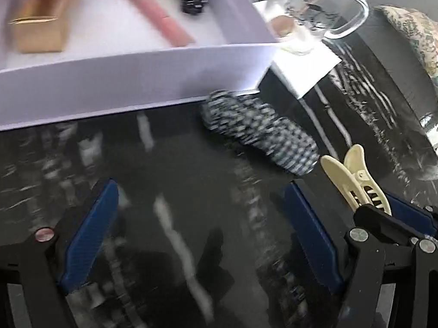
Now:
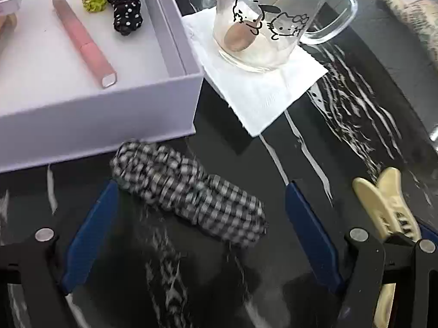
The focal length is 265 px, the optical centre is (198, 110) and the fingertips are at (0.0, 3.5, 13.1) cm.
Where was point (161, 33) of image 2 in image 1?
[224, 15]
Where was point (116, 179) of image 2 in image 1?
[210, 118]
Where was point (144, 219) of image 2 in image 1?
[226, 153]
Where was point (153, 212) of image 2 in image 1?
[234, 147]
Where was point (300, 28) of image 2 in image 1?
[330, 23]
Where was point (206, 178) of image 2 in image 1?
[280, 118]
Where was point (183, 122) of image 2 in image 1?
[253, 82]
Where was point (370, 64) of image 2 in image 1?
[371, 60]
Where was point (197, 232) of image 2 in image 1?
[266, 163]
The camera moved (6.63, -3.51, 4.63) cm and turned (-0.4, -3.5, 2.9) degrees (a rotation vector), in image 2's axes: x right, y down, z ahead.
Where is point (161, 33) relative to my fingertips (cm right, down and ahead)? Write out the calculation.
In image 1: (224, 15)
Lens distortion: small
Without the rotation = (224, 15) rotated by (0.4, 3.5, -2.9) degrees = (236, 11)
Parallax in x = 236 - 161 = 75 px
Pixels from centre = 236 - 198 = 38 px
Depth = (focal length * move right - pixels from centre * move ahead) / parallax = (265 * 6.63 - 38 * 4.63) / 75 = (1756.95 - 175.94) / 75 = 1581.01 / 75 = 21.1 cm
Right of the camera ≈ -3.1 cm
Down from the camera ≈ -6.4 cm
Offset = (right, down, depth) - fingertips = (-3.1, -6.4, 21.1) - (0.0, 3.5, 13.1) = (-3.1, -9.9, 8.0) cm
Would closing now pinch that exact spot? no
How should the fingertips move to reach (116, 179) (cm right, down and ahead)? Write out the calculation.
In image 1: (210, 118)
Lens distortion: small
Without the rotation = (210, 118) rotated by (0.4, 3.5, -2.9) degrees = (227, 115)
Parallax in x = 227 - 116 = 111 px
Pixels from centre = 227 - 198 = 29 px
Depth = (focal length * move right - pixels from centre * move ahead) / parallax = (265 * 6.63 - 29 * 4.63) / 111 = (1756.95 - 134.27) / 111 = 1622.68 / 111 = 14.6 cm
Right of the camera ≈ -4.9 cm
Down from the camera ≈ 4.1 cm
Offset = (right, down, depth) - fingertips = (-4.9, 4.1, 14.6) - (0.0, 3.5, 13.1) = (-4.9, 0.6, 1.5) cm
Would closing now pinch that exact spot? maybe
